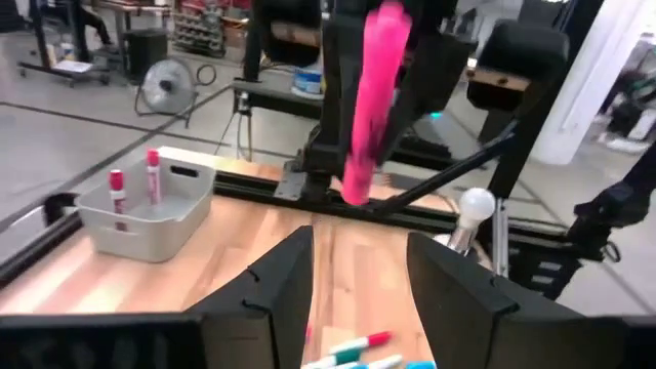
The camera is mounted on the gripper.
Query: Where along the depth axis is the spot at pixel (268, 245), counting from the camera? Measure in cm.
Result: 57.5 centimeters.
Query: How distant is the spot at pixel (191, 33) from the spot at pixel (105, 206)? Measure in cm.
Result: Somewhere around 503.0 centimeters.
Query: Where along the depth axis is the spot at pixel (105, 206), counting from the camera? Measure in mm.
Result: Estimated at 488 millimeters.
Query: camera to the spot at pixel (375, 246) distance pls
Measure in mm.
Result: Roughly 628 millimeters from the viewpoint.
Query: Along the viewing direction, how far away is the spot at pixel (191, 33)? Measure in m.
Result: 4.686 meters or so.
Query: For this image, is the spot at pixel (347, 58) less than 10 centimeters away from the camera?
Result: no
